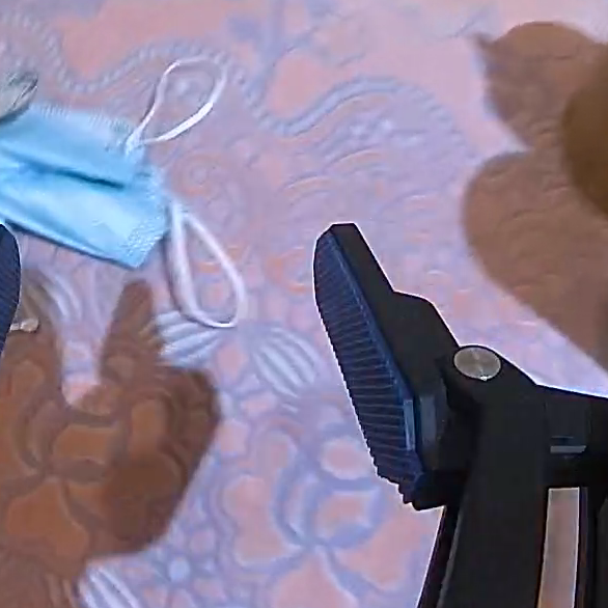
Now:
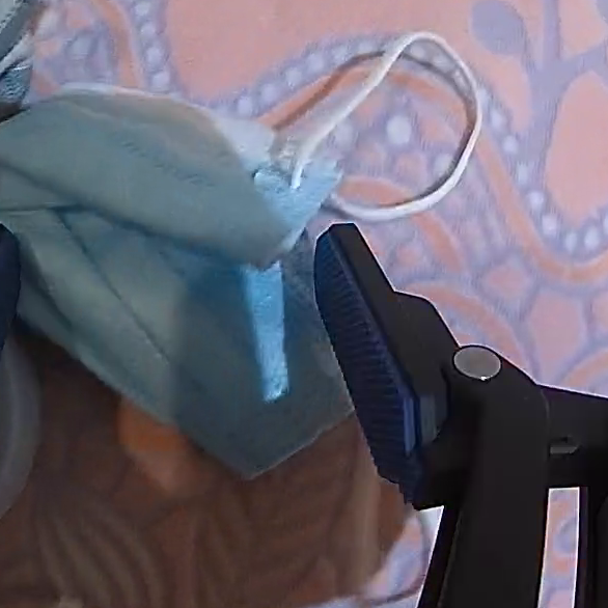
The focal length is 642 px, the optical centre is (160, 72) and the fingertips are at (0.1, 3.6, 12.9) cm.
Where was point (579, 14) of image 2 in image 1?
[295, 17]
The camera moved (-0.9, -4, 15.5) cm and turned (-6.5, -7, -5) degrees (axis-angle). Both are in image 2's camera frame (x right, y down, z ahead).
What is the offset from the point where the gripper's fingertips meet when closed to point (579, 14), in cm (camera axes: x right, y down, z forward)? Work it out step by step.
In image 1: (295, 17)
Lens distortion: too large to triangulate
Depth by eye ≈ 15.8 cm
Right of the camera ≈ 12.2 cm
Down from the camera ≈ -1.7 cm
Offset = (right, down, depth) − fingertips = (12.2, -1.7, 15.8) − (0.1, 3.6, 12.9) = (12.1, -5.3, 2.9) cm
Between the fingers? no
